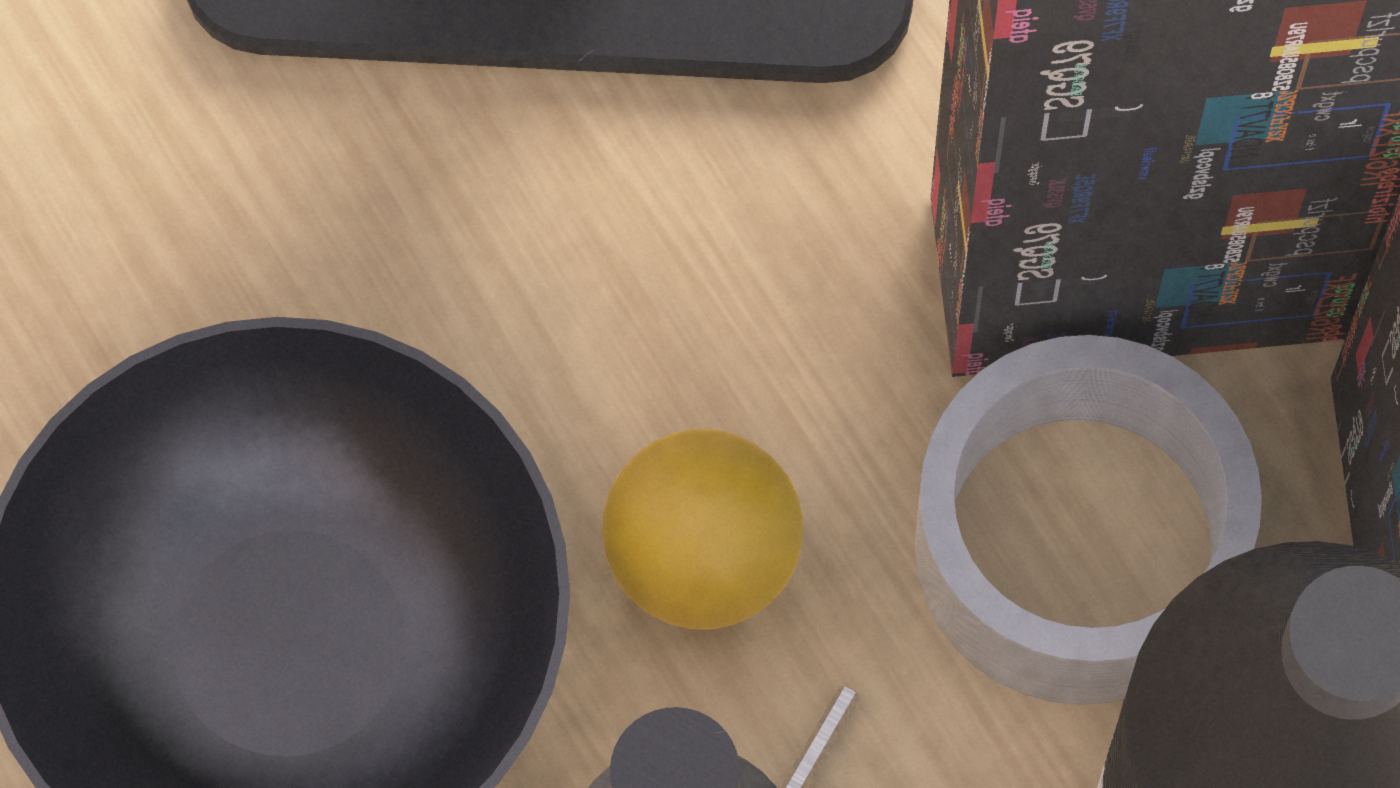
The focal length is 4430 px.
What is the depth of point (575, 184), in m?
1.32
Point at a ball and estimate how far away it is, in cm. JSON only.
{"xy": [702, 529], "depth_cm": 122.3}
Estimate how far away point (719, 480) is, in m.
1.23
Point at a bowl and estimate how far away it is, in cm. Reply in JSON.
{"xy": [277, 572], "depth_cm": 127.5}
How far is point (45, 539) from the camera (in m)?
1.25
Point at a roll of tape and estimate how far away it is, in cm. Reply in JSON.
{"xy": [1070, 393], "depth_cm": 126.6}
